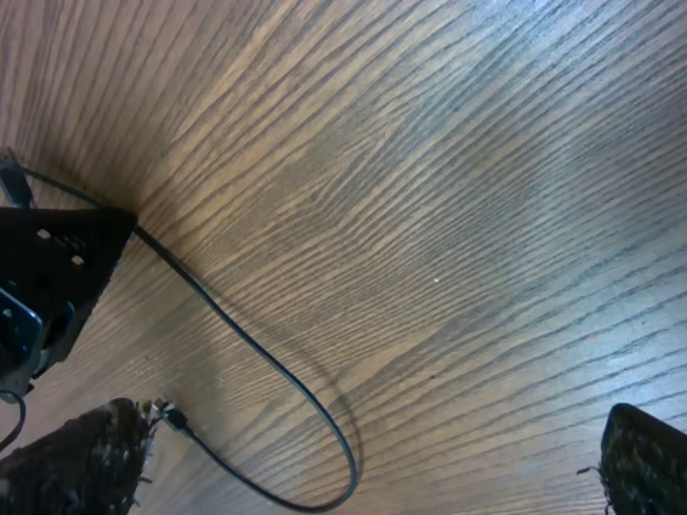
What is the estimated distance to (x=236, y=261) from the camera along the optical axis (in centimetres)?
28.3

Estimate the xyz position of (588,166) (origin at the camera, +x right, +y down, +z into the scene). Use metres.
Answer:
(0.094, -0.035, 0.169)

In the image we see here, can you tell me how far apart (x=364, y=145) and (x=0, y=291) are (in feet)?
0.577

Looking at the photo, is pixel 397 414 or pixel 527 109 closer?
pixel 527 109

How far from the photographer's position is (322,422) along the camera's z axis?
310 millimetres

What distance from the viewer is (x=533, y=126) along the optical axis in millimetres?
173

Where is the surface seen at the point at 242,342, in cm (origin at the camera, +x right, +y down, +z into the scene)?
(-6.6, 5.6, 31.4)

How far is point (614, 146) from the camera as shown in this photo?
0.162 metres

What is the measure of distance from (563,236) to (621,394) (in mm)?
80

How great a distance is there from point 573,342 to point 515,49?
0.417ft

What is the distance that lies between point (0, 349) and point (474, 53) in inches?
9.77

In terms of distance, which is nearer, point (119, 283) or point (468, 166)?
point (468, 166)

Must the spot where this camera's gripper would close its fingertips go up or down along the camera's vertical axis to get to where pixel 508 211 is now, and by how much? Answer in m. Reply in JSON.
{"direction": "up", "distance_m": 0.054}

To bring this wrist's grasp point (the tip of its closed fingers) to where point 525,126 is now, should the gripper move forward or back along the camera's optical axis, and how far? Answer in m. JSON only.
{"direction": "forward", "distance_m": 0.080}

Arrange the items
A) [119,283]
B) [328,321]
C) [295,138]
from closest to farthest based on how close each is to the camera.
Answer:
[295,138] → [328,321] → [119,283]

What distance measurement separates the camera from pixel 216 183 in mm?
265

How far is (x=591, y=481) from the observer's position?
0.747ft

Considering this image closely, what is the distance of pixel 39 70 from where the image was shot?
29.6 cm

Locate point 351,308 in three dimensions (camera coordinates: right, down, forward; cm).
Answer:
(0.5, 2.8, 25.6)

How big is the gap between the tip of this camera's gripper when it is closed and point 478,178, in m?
0.129

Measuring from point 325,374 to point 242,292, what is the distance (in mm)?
72

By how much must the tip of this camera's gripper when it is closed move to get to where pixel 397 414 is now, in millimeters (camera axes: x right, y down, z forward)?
(25, 58, 179)

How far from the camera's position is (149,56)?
0.250m

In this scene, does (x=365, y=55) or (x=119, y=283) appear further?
(x=119, y=283)

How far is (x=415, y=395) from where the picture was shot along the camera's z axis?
0.261 m

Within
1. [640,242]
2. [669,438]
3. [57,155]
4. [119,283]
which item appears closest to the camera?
[669,438]
